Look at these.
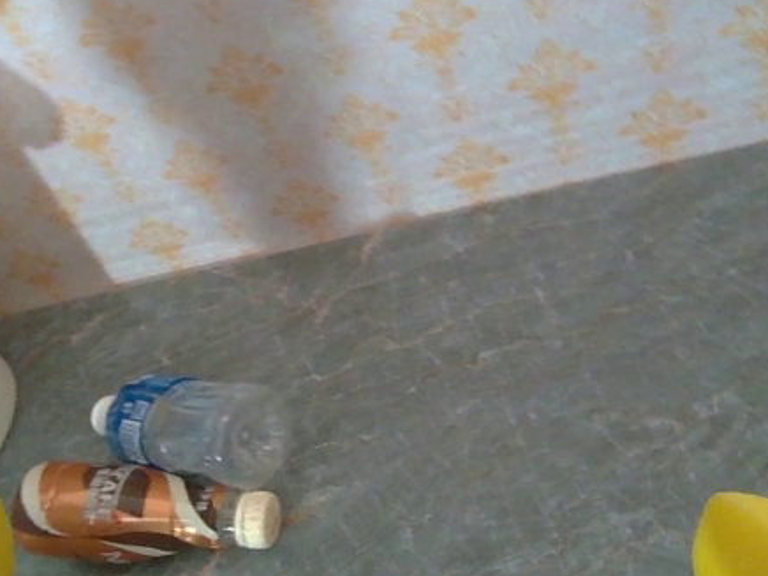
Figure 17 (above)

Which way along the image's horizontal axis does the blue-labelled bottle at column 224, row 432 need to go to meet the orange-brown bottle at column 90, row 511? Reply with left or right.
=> Left
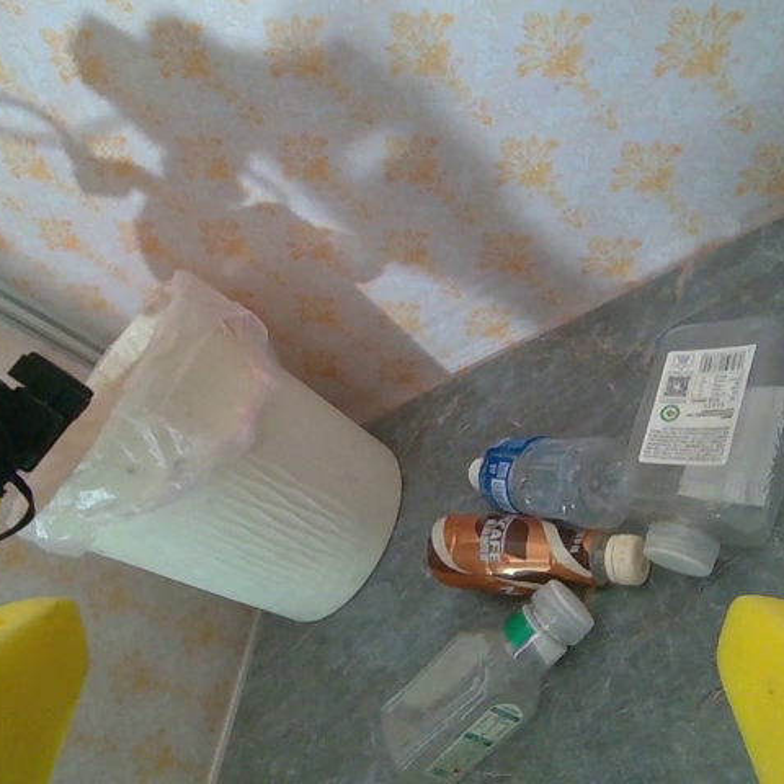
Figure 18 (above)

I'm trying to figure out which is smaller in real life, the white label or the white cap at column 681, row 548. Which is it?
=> The white cap
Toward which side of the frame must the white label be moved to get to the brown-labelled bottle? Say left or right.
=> Left
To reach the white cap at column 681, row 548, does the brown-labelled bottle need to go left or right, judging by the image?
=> Right
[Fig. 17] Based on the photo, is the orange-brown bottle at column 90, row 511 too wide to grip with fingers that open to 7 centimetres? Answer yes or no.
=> No
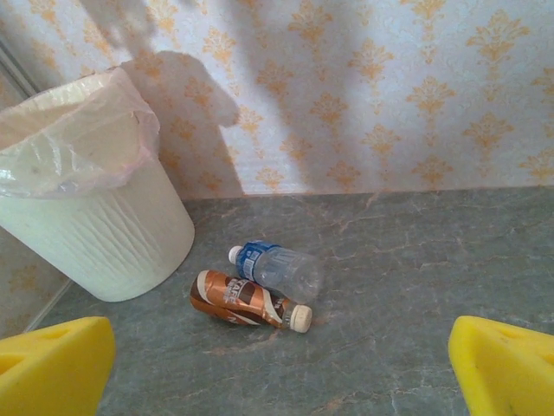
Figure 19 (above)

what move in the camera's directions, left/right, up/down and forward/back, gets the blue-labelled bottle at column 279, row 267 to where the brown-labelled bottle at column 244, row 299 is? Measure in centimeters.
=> Left 4.4 centimetres, then down 4.0 centimetres, then back 0.4 centimetres
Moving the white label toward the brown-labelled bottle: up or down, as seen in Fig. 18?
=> Down
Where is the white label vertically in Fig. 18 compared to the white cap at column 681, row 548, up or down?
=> Up
